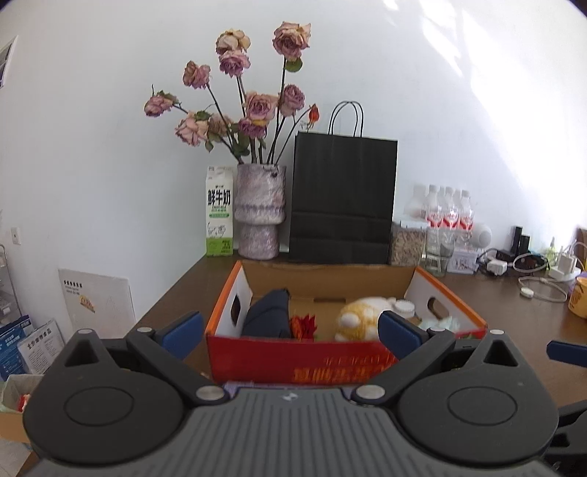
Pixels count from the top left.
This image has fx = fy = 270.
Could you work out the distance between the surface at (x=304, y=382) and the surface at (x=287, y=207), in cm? about 51.3cm
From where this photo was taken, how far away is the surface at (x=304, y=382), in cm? about 26.4cm
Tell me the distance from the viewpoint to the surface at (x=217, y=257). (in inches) about 27.5in
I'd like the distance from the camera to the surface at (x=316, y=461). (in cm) about 3.8cm
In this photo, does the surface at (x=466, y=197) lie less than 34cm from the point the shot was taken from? no
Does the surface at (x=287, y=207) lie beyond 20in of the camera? yes
